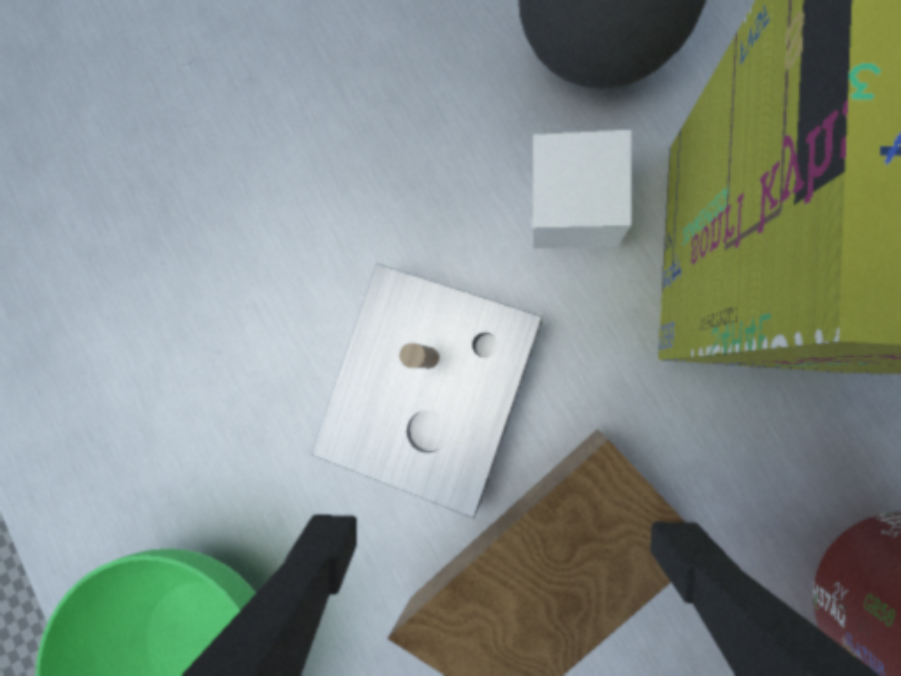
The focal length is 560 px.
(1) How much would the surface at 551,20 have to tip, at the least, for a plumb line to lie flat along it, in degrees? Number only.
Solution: 27
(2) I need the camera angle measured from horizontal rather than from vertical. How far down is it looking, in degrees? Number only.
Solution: 80
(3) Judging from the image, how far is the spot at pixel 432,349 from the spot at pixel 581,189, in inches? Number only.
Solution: 3.1
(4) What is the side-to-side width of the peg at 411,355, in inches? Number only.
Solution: 0.4
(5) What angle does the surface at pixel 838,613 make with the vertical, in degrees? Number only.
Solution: 2
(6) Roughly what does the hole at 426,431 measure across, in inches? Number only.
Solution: 0.7
